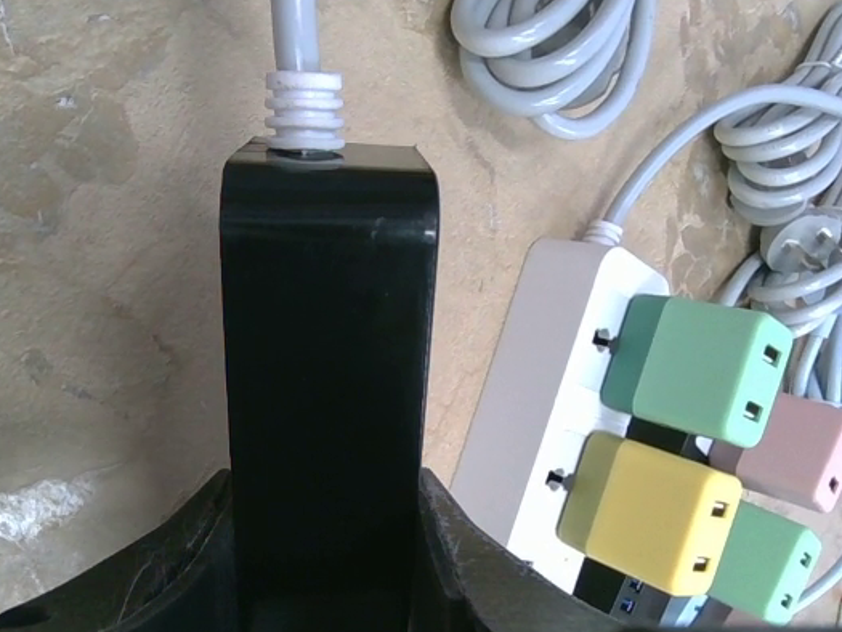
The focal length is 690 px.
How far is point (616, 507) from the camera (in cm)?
22.3
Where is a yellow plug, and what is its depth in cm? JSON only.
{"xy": [648, 514], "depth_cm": 21.5}
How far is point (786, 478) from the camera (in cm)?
27.6
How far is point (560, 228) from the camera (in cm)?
25.5
